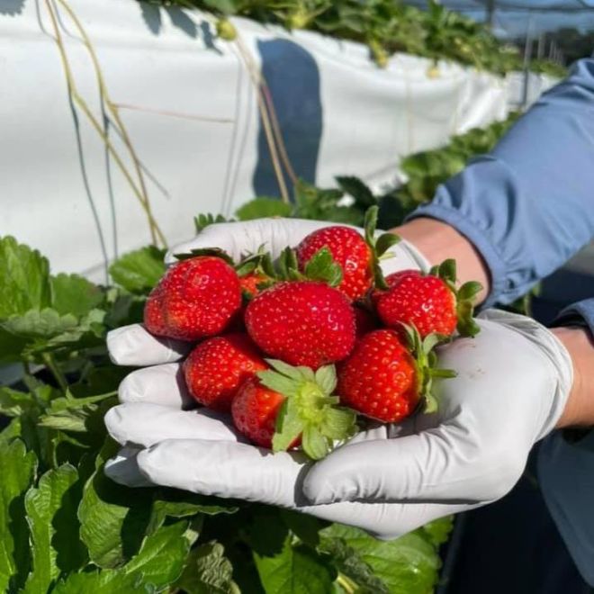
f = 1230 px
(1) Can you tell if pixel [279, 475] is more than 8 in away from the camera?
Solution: yes
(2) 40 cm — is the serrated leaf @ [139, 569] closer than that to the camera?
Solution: no
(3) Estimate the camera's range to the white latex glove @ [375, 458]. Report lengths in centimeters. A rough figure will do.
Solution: Approximately 49 cm.
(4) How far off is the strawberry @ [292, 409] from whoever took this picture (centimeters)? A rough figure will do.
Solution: Looks like 49 cm.
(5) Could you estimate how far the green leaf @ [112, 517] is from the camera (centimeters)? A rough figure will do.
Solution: The camera is 50 cm from the green leaf @ [112, 517].
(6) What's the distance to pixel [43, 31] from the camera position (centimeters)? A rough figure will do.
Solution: Somewhere near 67 cm.
